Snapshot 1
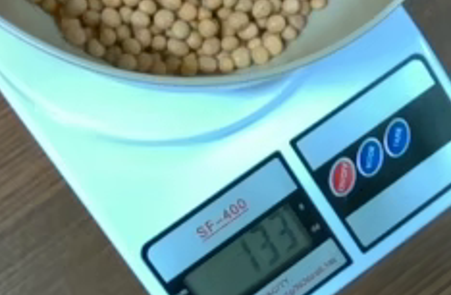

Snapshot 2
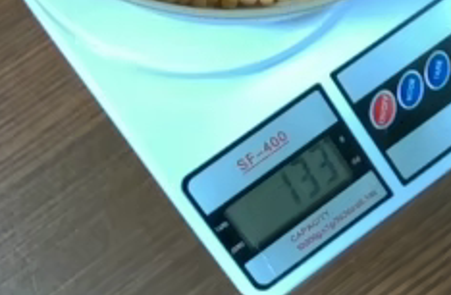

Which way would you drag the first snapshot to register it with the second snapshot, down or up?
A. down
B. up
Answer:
B. up
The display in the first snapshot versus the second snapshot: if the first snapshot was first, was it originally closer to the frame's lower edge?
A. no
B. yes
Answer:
B. yes
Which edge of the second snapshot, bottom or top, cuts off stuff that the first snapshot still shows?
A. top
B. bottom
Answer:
A. top
